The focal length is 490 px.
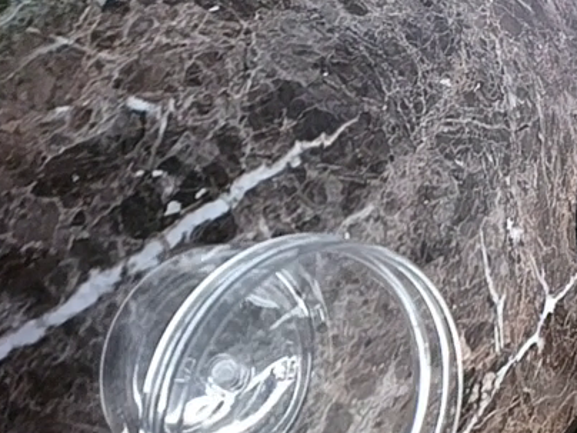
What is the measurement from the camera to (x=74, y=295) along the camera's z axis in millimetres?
127

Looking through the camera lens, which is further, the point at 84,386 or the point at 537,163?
the point at 537,163

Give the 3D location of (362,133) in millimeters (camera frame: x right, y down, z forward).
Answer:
(30, -33, 195)

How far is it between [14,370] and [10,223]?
0.041 m

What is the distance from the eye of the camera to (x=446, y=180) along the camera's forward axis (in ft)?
0.740

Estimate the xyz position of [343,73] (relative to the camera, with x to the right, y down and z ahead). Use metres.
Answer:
(0.022, -0.057, 0.191)

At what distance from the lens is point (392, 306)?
0.194m

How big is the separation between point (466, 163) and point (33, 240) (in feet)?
0.654

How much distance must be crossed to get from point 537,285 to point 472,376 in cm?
8.6

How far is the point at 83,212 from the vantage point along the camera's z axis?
0.131 m

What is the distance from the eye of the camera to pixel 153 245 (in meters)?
0.142

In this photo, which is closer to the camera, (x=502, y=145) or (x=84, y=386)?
(x=84, y=386)

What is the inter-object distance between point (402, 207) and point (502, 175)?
9.0 cm

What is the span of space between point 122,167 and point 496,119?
20.9 centimetres

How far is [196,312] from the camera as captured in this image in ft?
0.482

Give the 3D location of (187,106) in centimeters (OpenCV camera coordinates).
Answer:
(-3.2, -3.5, 15.1)

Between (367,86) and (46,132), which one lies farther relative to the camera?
(367,86)

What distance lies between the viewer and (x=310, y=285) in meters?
0.172

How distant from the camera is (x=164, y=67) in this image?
5.82 inches

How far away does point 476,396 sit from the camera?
9.25 inches

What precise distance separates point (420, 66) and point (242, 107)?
0.339 feet

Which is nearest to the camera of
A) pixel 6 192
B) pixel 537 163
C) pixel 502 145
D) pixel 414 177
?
pixel 6 192

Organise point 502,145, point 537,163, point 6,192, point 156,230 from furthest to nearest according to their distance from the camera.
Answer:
1. point 537,163
2. point 502,145
3. point 156,230
4. point 6,192
